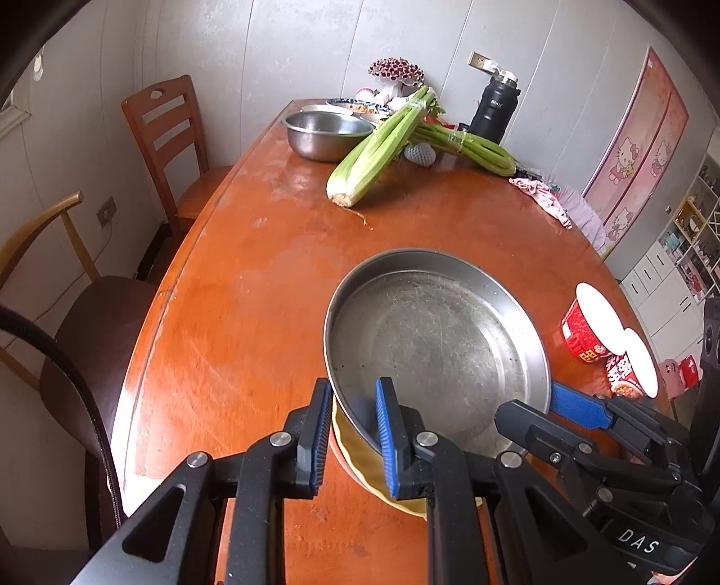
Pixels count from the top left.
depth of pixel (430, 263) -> about 174mm
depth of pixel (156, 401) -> about 160mm
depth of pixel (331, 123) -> about 435mm
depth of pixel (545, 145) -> about 970mm
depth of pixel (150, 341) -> about 185mm
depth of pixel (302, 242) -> about 285mm
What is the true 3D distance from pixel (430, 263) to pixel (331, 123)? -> about 433mm
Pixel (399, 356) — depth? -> about 146mm
